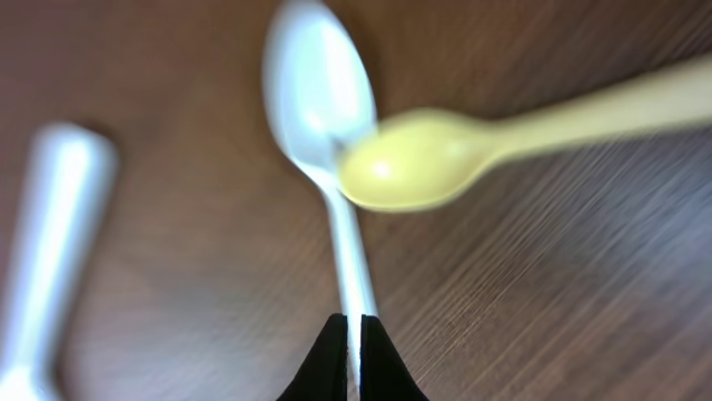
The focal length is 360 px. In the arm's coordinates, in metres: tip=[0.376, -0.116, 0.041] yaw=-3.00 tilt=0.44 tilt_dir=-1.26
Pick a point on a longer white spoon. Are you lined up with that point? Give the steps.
Longer white spoon: pixel (319, 106)
Where the gripper would land: (362, 287)
Offset right in the image ~ -0.016 m
Offset up in the image ~ 0.071 m
Image right, in the arm's axes = (cos(yaw), sin(yaw)) = (cos(-3.00), sin(-3.00)) = (-0.990, -0.141)
Image up, in the arm's axes = (-sin(yaw), cos(yaw)) = (0.141, -0.990)
Move = offset right * image right + offset up * image up = -0.016 * (-0.990, -0.141) + 0.071 * (0.141, -0.990) = (0.026, -0.068) m
Goal = tip + move = (0.376, -0.116) + (0.026, -0.068) = (0.402, -0.184) m
Distance to move = sqrt(0.026**2 + (-0.068)**2) = 0.073 m
Lined up (within 0.02 m)? 0.073 >= 0.02, so no
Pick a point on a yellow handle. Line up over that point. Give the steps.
Yellow handle: pixel (659, 101)
Where the gripper would land: (362, 287)
Offset right in the image ~ 0.110 m
Offset up in the image ~ 0.071 m
Image right, in the arm's axes = (cos(yaw), sin(yaw)) = (cos(-3.00), sin(-3.00)) = (-0.990, -0.141)
Image up, in the arm's axes = (-sin(yaw), cos(yaw)) = (0.141, -0.990)
Move = offset right * image right + offset up * image up = 0.110 * (-0.990, -0.141) + 0.071 * (0.141, -0.990) = (-0.099, -0.086) m
Goal = tip + move = (0.376, -0.116) + (-0.099, -0.086) = (0.277, -0.202) m
Distance to move = sqrt((-0.099)**2 + (-0.086)**2) = 0.131 m
Lined up before the move (within 0.02 m)? 0.131 >= 0.02, so no
